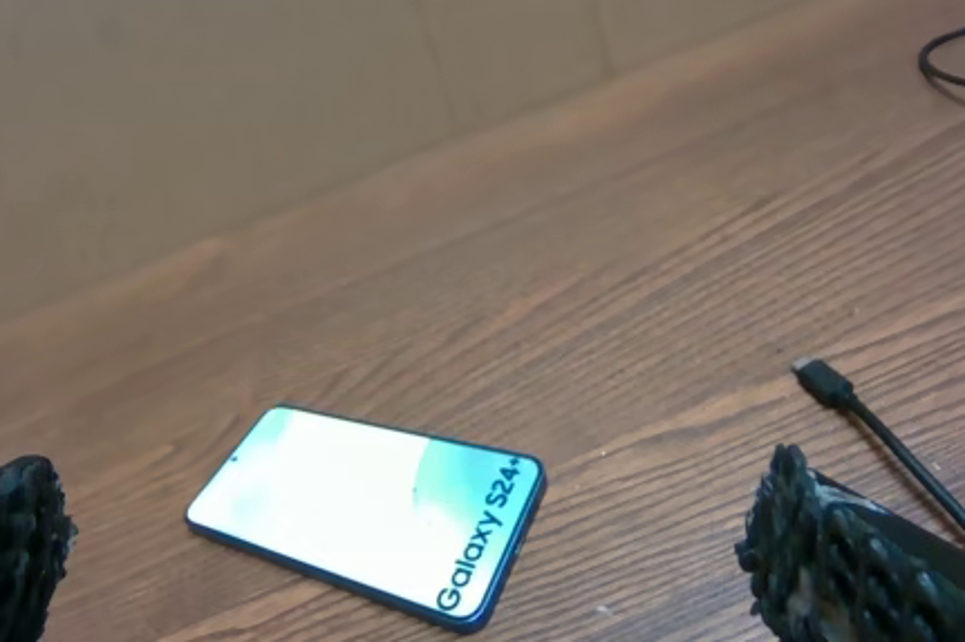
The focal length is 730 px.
left-right and up-down from the gripper axis to the phone (cm; positive means right and down)	-1, 16
axial distance tip to the phone (cm)	15
